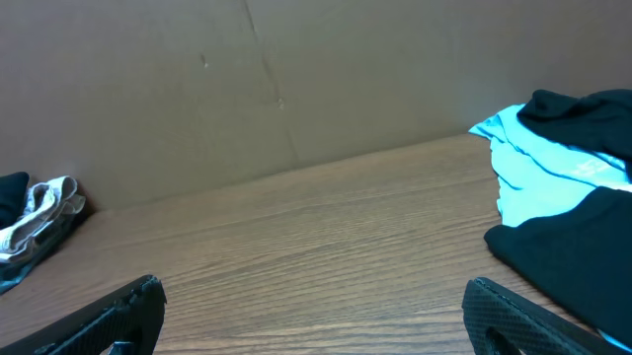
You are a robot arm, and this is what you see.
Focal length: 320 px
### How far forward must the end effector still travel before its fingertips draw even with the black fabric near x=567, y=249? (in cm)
17.2 cm

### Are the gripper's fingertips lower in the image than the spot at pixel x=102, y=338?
no

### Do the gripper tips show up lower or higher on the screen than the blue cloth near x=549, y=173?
lower

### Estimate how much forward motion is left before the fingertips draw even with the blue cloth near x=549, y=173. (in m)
0.299 m

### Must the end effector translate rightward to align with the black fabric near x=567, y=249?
yes

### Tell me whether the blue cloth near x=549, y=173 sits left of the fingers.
no

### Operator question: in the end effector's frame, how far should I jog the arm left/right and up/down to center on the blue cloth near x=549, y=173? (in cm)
right by 29.9 cm / down by 9.3 cm

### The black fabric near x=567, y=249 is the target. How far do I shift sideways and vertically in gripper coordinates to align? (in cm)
right by 23.8 cm / down by 11.6 cm

